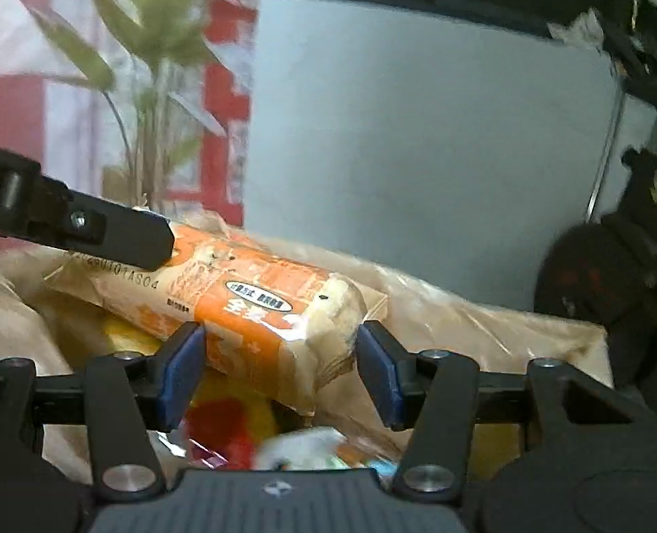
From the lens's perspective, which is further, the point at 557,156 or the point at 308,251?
the point at 557,156

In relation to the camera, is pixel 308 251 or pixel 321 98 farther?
pixel 321 98

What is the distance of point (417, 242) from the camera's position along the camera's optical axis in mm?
1385

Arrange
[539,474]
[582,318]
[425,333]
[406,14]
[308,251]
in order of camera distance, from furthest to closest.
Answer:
1. [582,318]
2. [406,14]
3. [308,251]
4. [425,333]
5. [539,474]

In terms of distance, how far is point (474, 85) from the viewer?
1.26 m

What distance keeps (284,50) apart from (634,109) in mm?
1117

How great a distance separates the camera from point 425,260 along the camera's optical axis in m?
1.41

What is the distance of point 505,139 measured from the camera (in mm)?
1343

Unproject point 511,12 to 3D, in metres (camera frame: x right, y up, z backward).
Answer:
(0.564, 0.733, -1.317)

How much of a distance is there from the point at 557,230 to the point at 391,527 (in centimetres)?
162.0

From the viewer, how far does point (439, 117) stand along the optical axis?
4.163 feet

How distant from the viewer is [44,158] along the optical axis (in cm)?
58.5

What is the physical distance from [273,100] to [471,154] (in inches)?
22.14

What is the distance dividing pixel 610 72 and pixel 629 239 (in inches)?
24.23

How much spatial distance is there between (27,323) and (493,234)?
4.584 ft

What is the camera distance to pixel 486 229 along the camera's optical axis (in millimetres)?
1429

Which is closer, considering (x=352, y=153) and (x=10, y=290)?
(x=10, y=290)

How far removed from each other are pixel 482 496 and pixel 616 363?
1.35m

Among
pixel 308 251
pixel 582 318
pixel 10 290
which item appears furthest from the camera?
pixel 582 318

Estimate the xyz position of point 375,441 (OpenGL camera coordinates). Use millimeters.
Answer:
(33, -118, -330)

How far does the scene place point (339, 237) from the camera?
1.32 meters

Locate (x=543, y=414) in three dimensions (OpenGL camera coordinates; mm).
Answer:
(34, -24, -74)

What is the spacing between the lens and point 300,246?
35.1 centimetres
